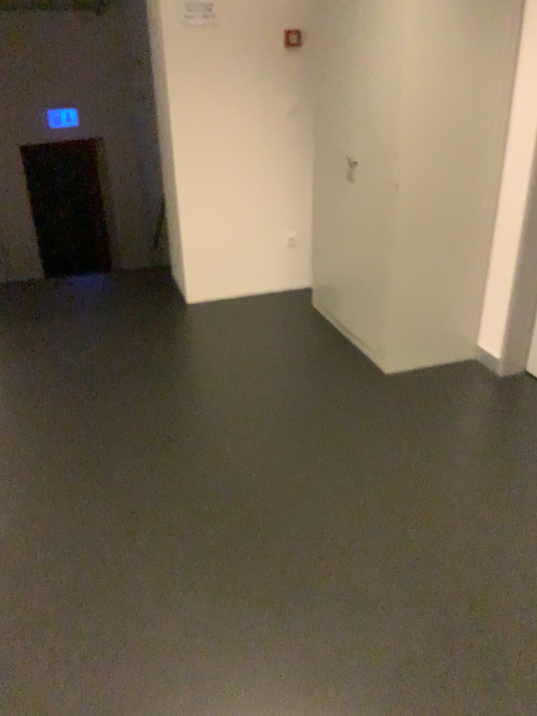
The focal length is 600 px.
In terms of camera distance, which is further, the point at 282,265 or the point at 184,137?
the point at 282,265

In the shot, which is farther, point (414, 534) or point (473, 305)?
point (473, 305)

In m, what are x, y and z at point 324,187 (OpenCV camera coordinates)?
(0.32, -0.91, 3.38)

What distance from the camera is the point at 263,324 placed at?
3564 mm

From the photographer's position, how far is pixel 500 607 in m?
1.71

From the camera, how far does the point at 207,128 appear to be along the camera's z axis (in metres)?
3.53

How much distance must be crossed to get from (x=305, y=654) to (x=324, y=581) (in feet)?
0.84

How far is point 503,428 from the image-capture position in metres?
2.54

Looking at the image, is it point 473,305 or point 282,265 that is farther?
point 282,265

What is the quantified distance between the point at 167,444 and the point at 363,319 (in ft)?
4.05

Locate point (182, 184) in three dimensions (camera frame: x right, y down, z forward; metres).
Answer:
(-0.51, -0.99, 3.60)

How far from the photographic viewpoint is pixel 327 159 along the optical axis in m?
3.28

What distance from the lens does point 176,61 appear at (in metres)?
3.35

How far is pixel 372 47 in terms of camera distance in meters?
2.64

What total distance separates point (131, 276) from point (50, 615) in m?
3.11

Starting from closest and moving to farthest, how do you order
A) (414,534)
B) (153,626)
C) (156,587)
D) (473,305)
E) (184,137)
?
1. (153,626)
2. (156,587)
3. (414,534)
4. (473,305)
5. (184,137)

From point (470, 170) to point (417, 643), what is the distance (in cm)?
196

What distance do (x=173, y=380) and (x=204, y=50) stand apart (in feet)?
6.08

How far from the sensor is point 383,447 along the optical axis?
2.42 meters

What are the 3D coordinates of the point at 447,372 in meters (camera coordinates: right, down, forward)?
(0.90, 0.11, 3.01)

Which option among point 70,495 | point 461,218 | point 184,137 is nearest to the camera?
point 70,495

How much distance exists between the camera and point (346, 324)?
333 cm

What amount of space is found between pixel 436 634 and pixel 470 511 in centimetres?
54
